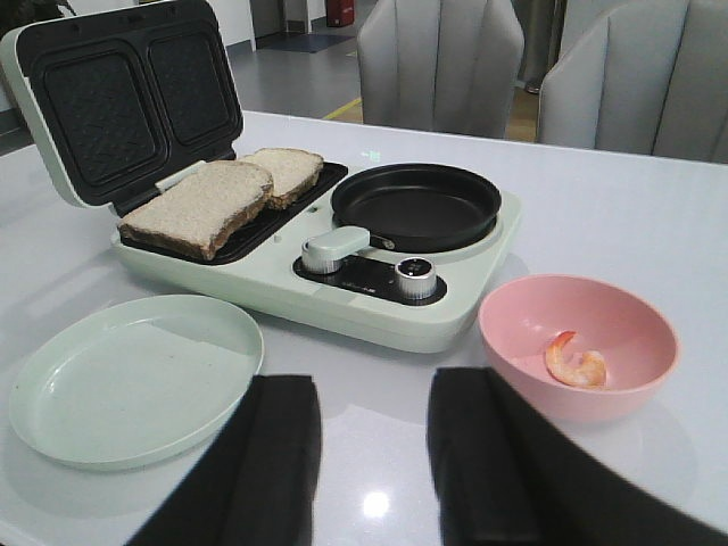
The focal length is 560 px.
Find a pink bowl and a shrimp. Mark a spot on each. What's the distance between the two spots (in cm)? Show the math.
Pink bowl: pixel (521, 315), depth: about 45.2 cm
Shrimp: pixel (589, 374), depth: about 41.9 cm
Gap in the image plane: about 5.7 cm
Depth gap = 45.2 - 41.9 = 3.3 cm
Straight-line distance = sqrt(gap in the image plane^2 + depth gap^2) = sqrt(5.7^2 + 3.3^2) = 6.6 cm
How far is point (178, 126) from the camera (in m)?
0.623
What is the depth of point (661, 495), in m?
0.350
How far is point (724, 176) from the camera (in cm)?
75.2
